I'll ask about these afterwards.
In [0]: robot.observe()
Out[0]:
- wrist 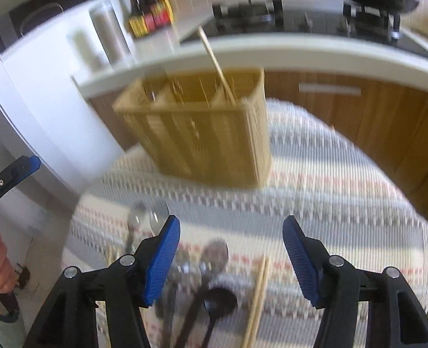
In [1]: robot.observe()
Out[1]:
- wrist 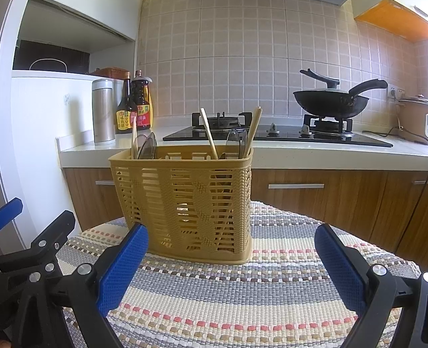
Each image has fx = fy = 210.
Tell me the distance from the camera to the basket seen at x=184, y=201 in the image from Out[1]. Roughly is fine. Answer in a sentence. In camera coordinates, the basket seen at x=184, y=201 in the image from Out[1] has a depth of 236 mm.
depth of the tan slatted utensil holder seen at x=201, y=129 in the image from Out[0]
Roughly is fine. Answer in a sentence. The camera is separated from the tan slatted utensil holder seen at x=201, y=129 in the image from Out[0] by 208 mm.
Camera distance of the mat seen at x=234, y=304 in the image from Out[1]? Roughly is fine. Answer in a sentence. The camera's distance to the mat seen at x=234, y=304 in the image from Out[1] comes out to 194 mm.
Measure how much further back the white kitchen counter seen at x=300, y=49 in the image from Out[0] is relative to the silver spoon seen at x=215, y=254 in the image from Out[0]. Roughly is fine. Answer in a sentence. The extra depth of the white kitchen counter seen at x=300, y=49 in the image from Out[0] over the silver spoon seen at x=215, y=254 in the image from Out[0] is 60 mm.
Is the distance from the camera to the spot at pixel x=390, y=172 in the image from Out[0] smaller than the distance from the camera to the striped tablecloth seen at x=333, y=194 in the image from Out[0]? no
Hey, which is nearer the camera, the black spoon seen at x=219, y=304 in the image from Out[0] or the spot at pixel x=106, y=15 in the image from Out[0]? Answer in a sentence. In the depth comparison of the black spoon seen at x=219, y=304 in the image from Out[0] and the spot at pixel x=106, y=15 in the image from Out[0], the closer one is the black spoon seen at x=219, y=304 in the image from Out[0].
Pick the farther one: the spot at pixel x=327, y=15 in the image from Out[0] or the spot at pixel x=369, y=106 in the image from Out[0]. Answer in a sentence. Comparing the spot at pixel x=369, y=106 in the image from Out[0] and the spot at pixel x=327, y=15 in the image from Out[0], the more distant object is the spot at pixel x=327, y=15 in the image from Out[0].
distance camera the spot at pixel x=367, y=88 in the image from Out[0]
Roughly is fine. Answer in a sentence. The camera sees the spot at pixel x=367, y=88 in the image from Out[0] at a depth of 323 mm.
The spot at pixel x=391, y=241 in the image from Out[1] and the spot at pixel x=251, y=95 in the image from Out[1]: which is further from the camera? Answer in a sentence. Of the spot at pixel x=391, y=241 in the image from Out[1] and the spot at pixel x=251, y=95 in the image from Out[1], the more distant from the viewpoint is the spot at pixel x=251, y=95 in the image from Out[1].
